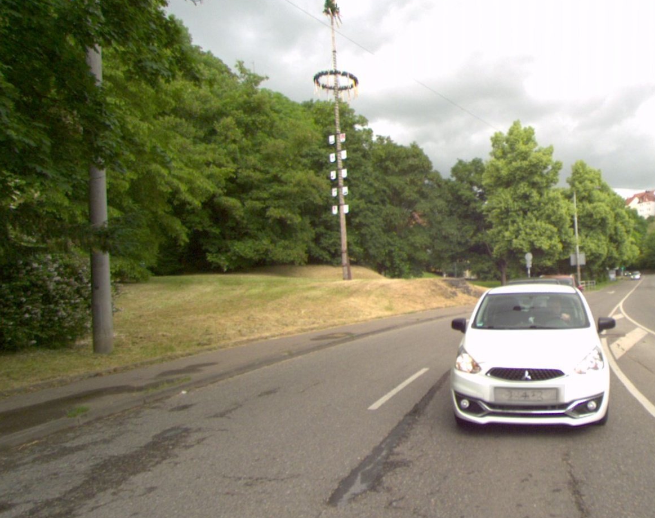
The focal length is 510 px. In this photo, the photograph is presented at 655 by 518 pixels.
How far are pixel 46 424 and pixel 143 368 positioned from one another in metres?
3.73

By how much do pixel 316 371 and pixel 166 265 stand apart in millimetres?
35663

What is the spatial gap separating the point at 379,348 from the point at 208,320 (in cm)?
614

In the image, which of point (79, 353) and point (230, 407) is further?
point (79, 353)

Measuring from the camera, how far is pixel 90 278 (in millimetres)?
13781

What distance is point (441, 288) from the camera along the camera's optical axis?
1123 inches

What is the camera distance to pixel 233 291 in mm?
26528

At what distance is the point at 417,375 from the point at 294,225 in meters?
35.1

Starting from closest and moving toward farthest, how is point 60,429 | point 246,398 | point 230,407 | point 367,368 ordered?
point 60,429 < point 230,407 < point 246,398 < point 367,368

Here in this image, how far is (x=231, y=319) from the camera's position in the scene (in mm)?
17405

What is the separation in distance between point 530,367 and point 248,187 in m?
38.0

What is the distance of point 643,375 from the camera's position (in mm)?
7277

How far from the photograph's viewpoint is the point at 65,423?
7.36 m

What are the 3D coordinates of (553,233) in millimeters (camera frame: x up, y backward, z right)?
(2321, -39716, 18710)

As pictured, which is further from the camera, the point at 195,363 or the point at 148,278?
the point at 148,278

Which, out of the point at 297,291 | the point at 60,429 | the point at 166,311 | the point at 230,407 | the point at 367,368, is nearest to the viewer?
the point at 60,429

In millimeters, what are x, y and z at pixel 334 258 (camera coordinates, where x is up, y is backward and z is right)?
(22, -47704, 1177)

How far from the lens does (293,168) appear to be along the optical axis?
1646 inches

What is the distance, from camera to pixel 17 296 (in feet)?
41.8

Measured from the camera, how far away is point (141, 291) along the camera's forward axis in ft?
80.6

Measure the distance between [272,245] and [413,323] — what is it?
2492cm

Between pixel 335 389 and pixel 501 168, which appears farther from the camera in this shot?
pixel 501 168

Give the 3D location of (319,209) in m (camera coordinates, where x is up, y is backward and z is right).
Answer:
(4.35, -48.83, -0.09)
